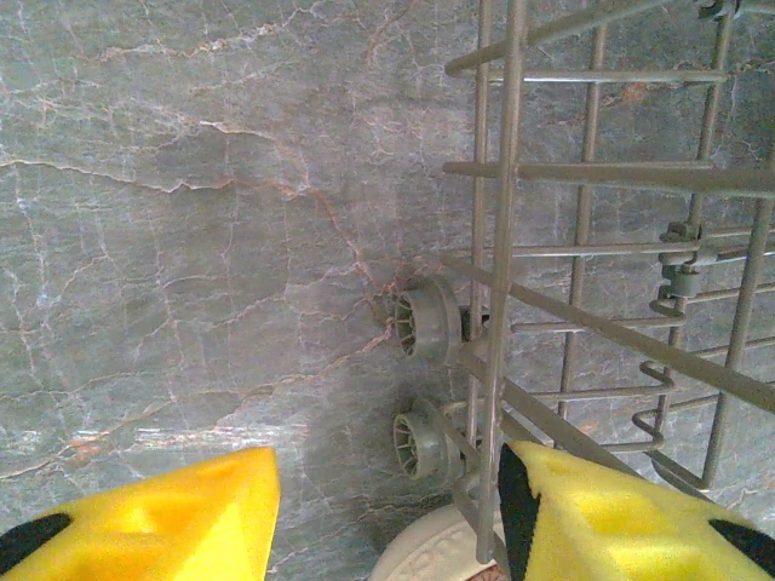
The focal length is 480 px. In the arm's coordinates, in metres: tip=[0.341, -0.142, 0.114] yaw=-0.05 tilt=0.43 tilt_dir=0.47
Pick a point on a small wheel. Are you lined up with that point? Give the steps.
Small wheel: at (429, 327)
Spot straight below the gripper: (291, 323)
Gap right in the picture ~ 0.043 m
Gap up in the picture ~ 0.002 m
Picture right, in the arm's axes = (cos(yaw), sin(yaw)) = (cos(-0.05), sin(-0.05)) = (0.999, -0.050)
Picture up, in the arm's axes = (-sin(yaw), cos(yaw)) = (0.050, 0.999)
Move = gap right * picture right + gap up * picture up = 0.043 * (0.999, -0.050) + 0.002 * (0.050, 0.999) = (0.043, 0.000) m
Goal = tip + move = (0.341, -0.142) + (0.043, 0.000) = (0.384, -0.142) m
Distance to move = sqrt(0.043**2 + 0.000**2) = 0.043 m
Lined up (within 0.02 m)? 0.043 >= 0.02, so no
